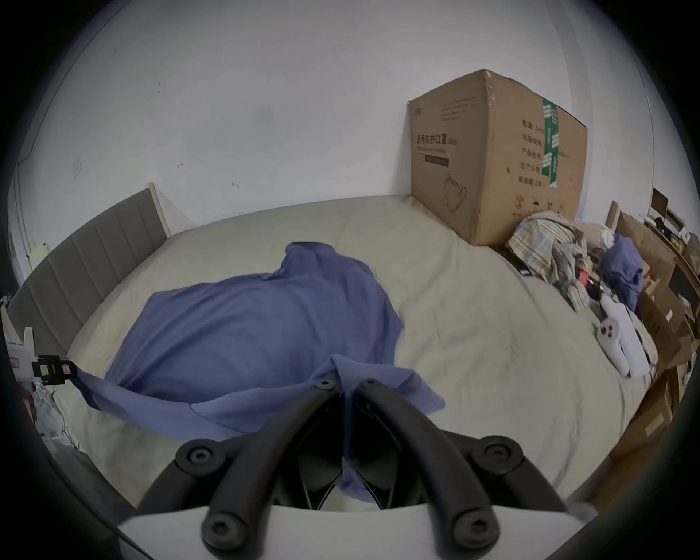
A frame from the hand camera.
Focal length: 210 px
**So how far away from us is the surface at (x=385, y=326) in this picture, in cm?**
31.4 cm.

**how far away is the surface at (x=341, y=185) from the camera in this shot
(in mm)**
980 mm.

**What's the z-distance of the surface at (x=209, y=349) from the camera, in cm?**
29.4 cm.

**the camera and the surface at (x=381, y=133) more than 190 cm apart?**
No.

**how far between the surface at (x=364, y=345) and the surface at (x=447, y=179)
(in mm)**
626 mm.

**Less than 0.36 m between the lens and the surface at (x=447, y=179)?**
No.

